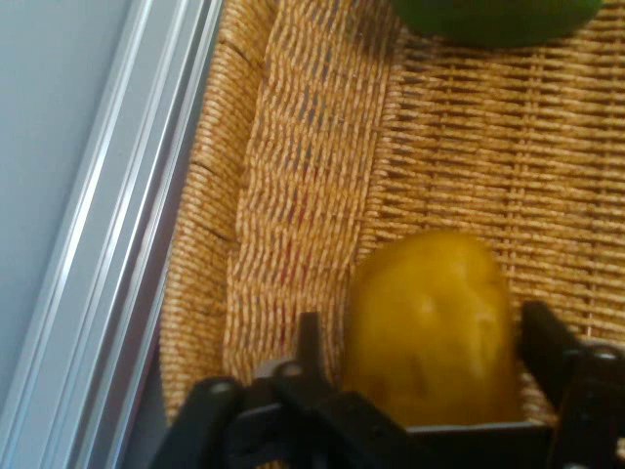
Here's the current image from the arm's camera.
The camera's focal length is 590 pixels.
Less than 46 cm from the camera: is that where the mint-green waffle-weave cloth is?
I can't tell, because I don't see any mint-green waffle-weave cloth.
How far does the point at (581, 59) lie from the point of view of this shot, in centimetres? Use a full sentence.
Along the camera's viewing axis, the point at (581, 59) is 23.4 cm out.
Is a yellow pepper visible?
Yep.
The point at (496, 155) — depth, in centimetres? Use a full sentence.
In this image, the depth of the point at (496, 155) is roughly 23.8 cm.
